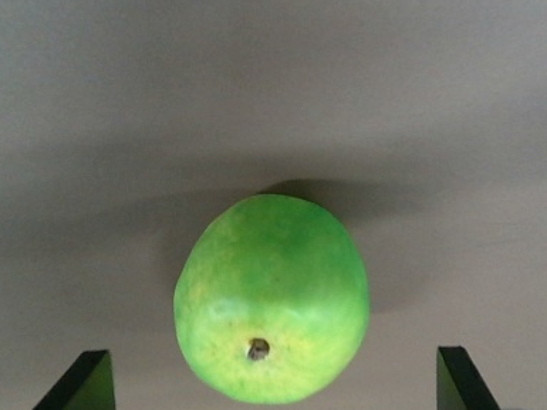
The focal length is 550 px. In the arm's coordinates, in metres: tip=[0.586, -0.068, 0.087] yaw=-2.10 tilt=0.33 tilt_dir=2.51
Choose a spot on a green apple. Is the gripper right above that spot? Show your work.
Green apple: at (272, 290)
Spot straight below the gripper: (285, 270)
Offset right in the image ≈ -0.005 m
Offset up in the image ≈ -0.005 m
Image right, in the arm's axes = (cos(yaw), sin(yaw)) = (cos(-2.10), sin(-2.10)) = (-0.505, -0.863)
Image up, in the arm's axes = (-sin(yaw), cos(yaw)) = (0.863, -0.505)
Move = offset right × image right + offset up × image up = -0.005 × (-0.505, -0.863) + (-0.005) × (0.863, -0.505) = (-0.002, 0.007) m
Goal = tip + move = (0.586, -0.068) + (-0.002, 0.007) = (0.584, -0.061) m
Distance to move = √((-0.002)² + 0.007²) = 0.007 m
Lined up (within 0.02 m)? 0.007 < 0.02, so yes
